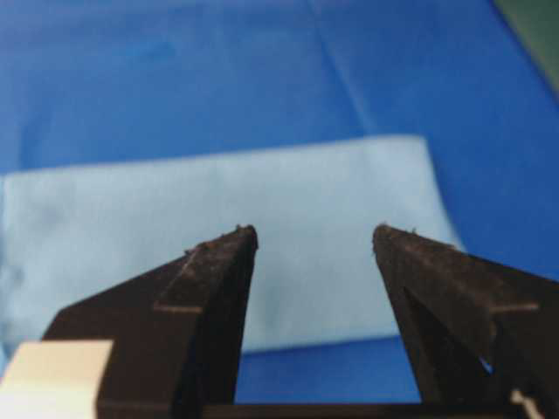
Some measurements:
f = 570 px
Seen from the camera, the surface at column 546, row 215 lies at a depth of 40.5cm.
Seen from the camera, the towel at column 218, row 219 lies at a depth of 37.7cm.
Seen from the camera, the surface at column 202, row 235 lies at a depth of 36.7cm.
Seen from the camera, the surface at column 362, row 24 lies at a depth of 52.0cm.
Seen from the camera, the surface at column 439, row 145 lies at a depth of 44.5cm.
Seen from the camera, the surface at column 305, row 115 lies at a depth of 45.7cm.
